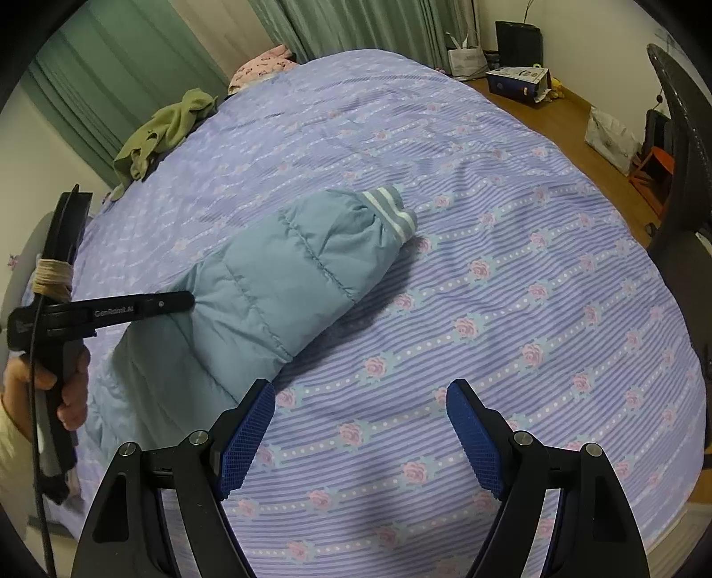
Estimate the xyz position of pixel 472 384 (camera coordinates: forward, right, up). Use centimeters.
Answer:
(20.8, 9.4, -6.5)

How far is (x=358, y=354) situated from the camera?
24.7cm

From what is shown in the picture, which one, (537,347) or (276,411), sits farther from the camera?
(276,411)

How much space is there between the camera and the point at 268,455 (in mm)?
224

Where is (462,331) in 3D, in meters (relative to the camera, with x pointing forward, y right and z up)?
(0.230, 0.090, -0.023)

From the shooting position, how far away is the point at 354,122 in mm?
430

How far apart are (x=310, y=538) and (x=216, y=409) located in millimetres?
149

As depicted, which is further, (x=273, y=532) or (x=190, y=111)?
(x=190, y=111)

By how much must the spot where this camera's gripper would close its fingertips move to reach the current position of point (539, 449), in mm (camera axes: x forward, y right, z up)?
(-71, 50, -5)

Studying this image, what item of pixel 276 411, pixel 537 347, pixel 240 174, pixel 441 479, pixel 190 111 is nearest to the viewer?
pixel 441 479

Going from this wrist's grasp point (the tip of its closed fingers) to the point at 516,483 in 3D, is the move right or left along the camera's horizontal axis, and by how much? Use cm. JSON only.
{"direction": "right", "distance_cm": 3.8}

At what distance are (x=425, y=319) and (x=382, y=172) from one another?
220 millimetres

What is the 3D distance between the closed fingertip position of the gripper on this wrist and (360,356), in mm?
116

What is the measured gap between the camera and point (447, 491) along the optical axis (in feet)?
0.582

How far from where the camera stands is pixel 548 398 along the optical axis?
18.5 cm

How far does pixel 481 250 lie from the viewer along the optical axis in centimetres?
26.0

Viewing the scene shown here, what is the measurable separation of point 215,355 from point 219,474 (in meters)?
0.188

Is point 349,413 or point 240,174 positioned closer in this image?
point 349,413

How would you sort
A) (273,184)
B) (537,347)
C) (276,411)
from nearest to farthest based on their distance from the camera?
1. (537,347)
2. (276,411)
3. (273,184)

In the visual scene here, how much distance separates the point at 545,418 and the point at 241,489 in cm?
29.3

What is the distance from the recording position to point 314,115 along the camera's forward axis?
0.486 m

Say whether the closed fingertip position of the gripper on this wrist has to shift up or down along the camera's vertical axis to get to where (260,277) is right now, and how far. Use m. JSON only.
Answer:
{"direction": "up", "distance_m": 0.062}

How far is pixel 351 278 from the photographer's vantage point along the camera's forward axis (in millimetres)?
230

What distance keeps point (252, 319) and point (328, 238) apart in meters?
0.095

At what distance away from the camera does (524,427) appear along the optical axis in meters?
0.182

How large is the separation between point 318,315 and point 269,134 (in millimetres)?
505

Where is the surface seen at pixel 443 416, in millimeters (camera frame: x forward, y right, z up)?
(205, 69, -90)
